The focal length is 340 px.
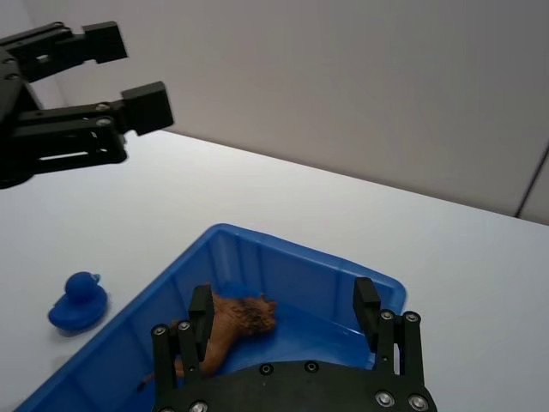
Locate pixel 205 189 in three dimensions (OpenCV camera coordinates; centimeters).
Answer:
(-10.0, -2.6, 50.1)

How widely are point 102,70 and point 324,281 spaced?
0.676 metres

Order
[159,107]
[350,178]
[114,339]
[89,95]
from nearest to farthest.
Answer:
[159,107] → [114,339] → [350,178] → [89,95]

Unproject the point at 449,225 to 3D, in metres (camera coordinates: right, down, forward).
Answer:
(0.212, 0.023, 0.405)

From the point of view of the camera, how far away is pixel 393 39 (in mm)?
389

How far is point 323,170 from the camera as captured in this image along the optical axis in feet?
1.747

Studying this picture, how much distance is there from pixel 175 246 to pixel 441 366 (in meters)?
0.301

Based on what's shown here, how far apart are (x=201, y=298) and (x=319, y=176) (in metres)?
0.374

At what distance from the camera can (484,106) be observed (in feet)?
1.228

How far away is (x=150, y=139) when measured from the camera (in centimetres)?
64.1

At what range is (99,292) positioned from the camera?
0.326 m

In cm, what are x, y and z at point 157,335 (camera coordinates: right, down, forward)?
(-4.9, 5.5, 14.4)

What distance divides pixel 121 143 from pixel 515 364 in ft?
1.066

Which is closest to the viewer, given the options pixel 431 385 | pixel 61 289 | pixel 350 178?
pixel 431 385

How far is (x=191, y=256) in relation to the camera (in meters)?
0.290

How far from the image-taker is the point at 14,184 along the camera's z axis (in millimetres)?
132

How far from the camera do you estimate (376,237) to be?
39.7 centimetres

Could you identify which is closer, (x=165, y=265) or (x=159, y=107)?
(x=159, y=107)

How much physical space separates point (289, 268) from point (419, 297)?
13.6cm

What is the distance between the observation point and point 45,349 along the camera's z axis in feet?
1.016

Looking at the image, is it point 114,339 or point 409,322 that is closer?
point 409,322

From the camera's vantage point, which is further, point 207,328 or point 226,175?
point 226,175

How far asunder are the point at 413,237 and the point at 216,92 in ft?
1.267
